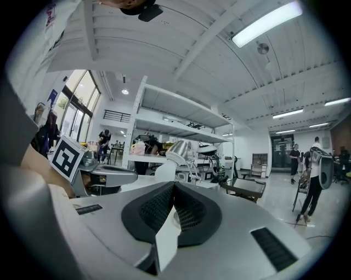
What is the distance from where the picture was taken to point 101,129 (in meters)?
5.271

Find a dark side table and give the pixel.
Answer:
(247, 188)

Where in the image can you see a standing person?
(314, 169)

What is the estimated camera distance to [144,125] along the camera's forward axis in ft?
3.578

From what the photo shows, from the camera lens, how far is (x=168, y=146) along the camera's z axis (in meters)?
1.247

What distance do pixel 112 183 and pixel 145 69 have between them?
6.904ft

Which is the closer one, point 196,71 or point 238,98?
point 196,71

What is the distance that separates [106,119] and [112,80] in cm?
303.0

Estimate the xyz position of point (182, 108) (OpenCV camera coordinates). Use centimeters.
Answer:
(12.4, -53.2, 130.8)

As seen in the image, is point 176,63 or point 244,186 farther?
point 176,63

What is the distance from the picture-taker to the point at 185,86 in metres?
1.769

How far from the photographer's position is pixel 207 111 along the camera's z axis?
1.276m

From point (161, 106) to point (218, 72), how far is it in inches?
59.62

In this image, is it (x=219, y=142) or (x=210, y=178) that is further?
(x=219, y=142)

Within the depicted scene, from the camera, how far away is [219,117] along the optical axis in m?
1.415

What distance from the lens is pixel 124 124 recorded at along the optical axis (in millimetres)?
5830

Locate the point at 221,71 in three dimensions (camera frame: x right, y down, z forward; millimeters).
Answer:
(1009, -1502, 1363)

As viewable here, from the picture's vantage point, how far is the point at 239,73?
124.4cm

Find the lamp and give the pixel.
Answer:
[176,148]

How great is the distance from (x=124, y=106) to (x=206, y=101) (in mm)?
6573
